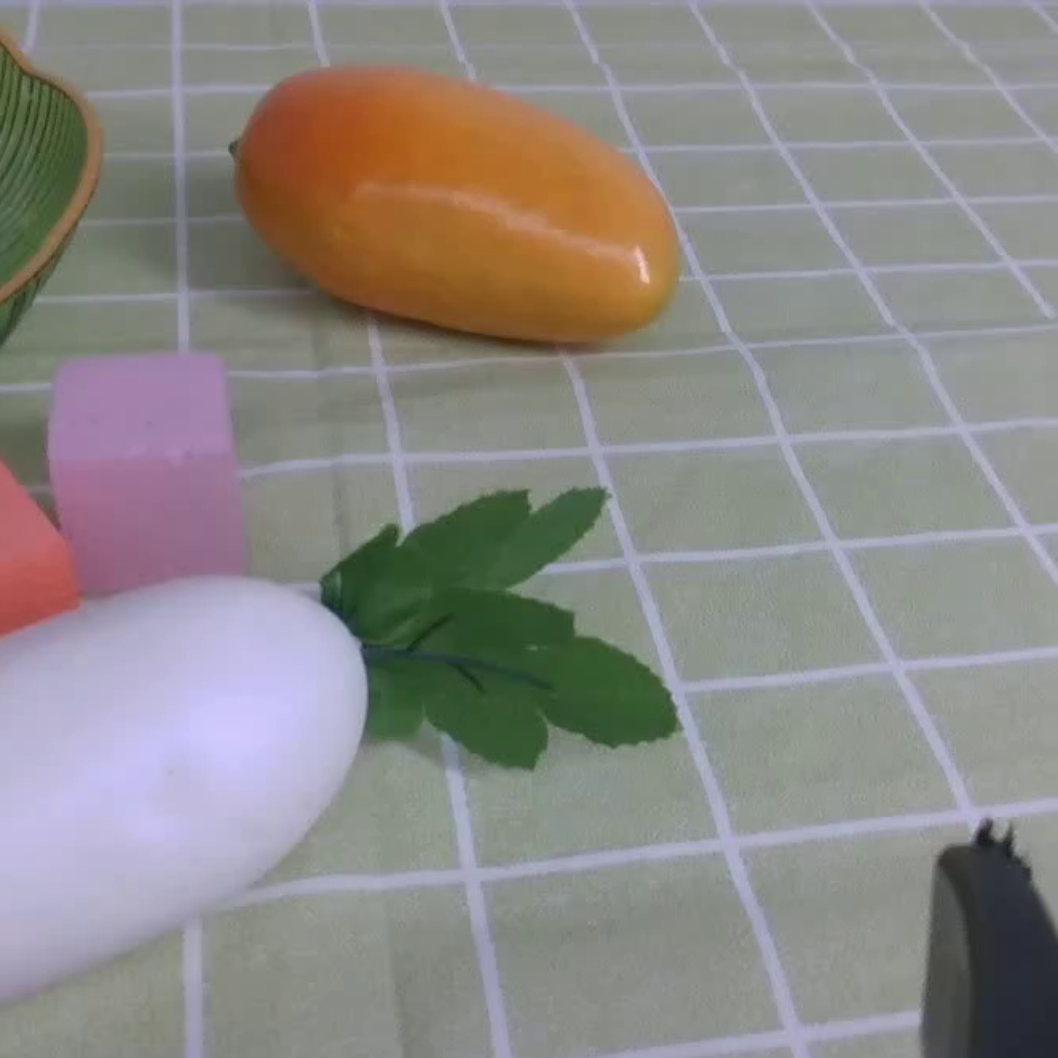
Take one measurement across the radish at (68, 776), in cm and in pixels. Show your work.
True size ≈ 5.3 cm
Edges: (18, 631), (129, 949)
Size in the image = sqrt((129 - 18)^2 + (949 - 631)^2) = 337 px
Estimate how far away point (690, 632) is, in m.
0.308
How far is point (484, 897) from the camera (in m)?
0.255
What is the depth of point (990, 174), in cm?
47.6
